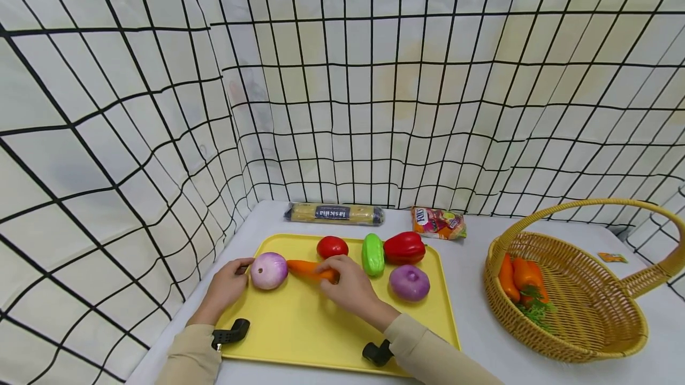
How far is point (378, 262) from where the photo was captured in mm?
554

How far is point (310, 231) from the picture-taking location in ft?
2.222

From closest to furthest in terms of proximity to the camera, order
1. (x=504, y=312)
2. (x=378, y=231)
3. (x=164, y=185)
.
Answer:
1. (x=164, y=185)
2. (x=504, y=312)
3. (x=378, y=231)

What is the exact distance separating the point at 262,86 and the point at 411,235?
1.677 ft

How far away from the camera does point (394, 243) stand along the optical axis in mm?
595

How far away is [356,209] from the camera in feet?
2.337

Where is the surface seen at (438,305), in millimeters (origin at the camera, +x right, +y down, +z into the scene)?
(164, 245, 507)

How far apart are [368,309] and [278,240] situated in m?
0.316

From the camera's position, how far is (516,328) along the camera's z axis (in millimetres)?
451

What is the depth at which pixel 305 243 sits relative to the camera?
0.627m

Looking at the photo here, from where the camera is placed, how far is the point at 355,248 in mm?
628

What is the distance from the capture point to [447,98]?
564mm

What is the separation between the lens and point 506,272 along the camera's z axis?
0.535 m

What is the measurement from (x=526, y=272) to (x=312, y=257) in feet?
1.428

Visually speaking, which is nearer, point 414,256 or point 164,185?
point 164,185

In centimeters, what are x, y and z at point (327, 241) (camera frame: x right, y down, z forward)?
(-6.0, 12.4, 59.0)

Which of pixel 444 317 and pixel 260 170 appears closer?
pixel 444 317

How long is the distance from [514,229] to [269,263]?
450 mm

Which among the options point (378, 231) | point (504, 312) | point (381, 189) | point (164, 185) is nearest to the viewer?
point (164, 185)

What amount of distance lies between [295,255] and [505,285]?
0.439 meters

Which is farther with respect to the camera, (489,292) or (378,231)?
(378,231)

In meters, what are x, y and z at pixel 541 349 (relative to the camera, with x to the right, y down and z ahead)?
(0.313, 0.292, 0.436)

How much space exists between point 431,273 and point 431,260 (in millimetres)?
38
